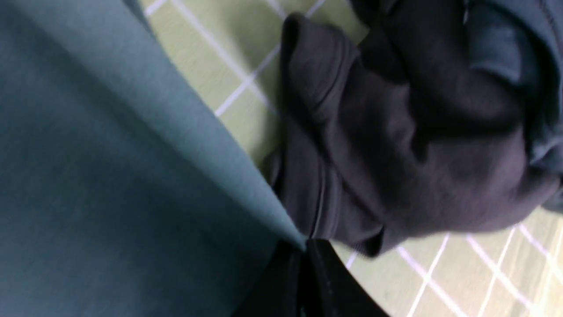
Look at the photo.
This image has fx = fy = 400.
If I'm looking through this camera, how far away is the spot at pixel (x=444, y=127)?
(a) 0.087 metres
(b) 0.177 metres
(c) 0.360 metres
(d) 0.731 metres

(b)

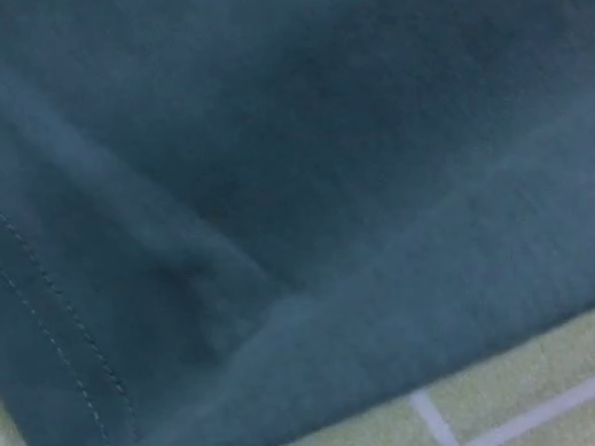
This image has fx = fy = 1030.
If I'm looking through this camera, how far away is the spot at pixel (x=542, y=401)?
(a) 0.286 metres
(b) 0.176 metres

(b)

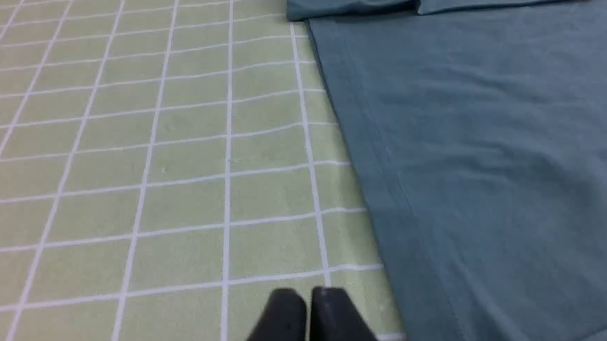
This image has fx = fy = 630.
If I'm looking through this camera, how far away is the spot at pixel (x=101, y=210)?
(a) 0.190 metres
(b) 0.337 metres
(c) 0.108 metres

(b)

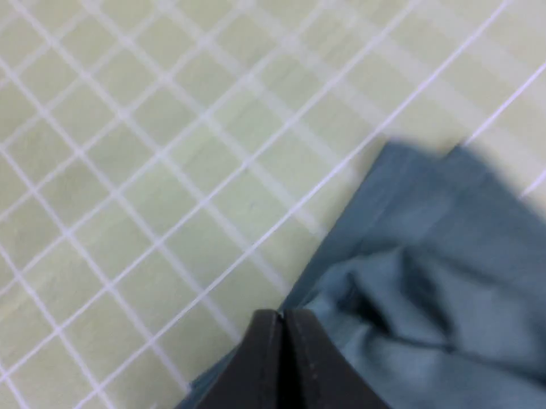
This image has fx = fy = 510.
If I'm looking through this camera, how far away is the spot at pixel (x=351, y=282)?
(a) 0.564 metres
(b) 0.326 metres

(b)

